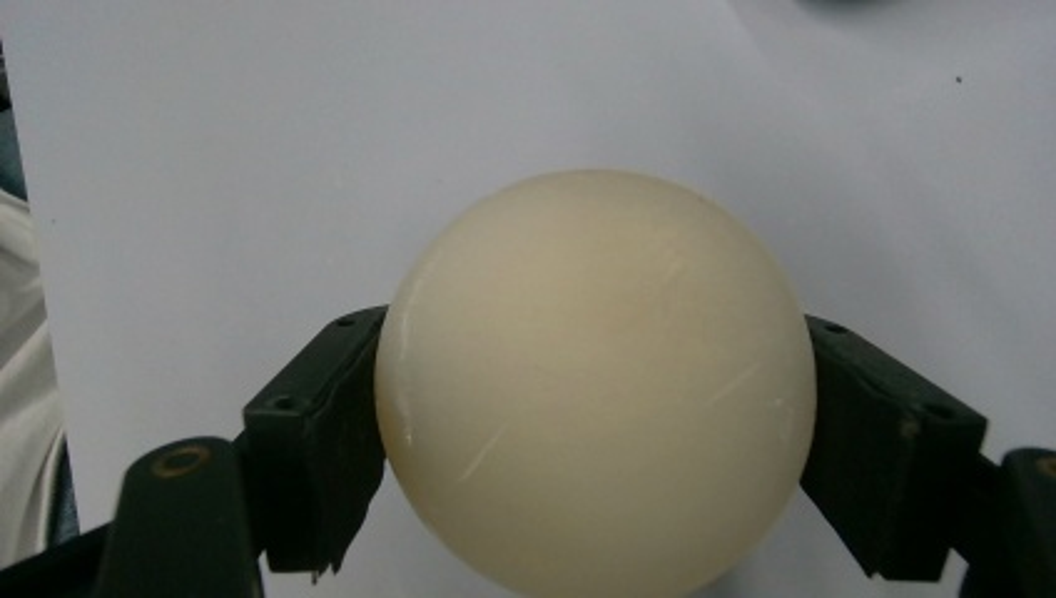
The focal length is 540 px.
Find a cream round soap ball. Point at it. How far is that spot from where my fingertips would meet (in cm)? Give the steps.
Where the fingertips would meet: at (569, 330), depth ≈ 11.2 cm
Cream round soap ball: at (596, 382), depth ≈ 6.3 cm
Ahead = object depth - fingertip depth = 6.3 - 11.2 = -4.9 cm
Right of the fingertips ≈ -0.1 cm
Down from the fingertips ≈ 0.3 cm
Straight-line distance = √(ahead² + right² + down²) = √((-4.9)² + (-0.1)² + 0.3²) = 4.9 cm
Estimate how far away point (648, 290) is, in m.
0.065
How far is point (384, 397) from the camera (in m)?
0.068
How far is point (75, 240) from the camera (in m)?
0.165
